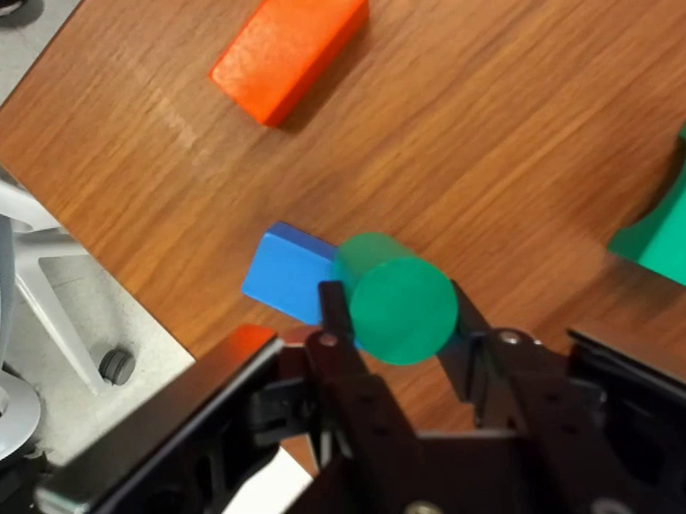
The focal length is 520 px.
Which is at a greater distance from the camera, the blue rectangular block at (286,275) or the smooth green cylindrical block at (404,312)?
The blue rectangular block is deeper.

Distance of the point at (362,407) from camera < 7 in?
yes

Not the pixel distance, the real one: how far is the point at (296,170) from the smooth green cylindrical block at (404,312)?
3.9 in or so.

